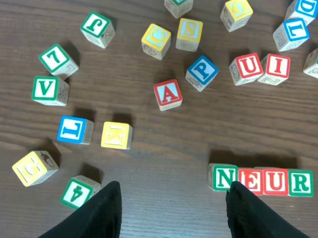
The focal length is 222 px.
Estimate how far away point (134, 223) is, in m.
0.28
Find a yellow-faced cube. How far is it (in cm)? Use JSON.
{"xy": [115, 135], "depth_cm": 26.1}
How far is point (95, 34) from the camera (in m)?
0.28
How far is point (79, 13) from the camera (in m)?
0.32
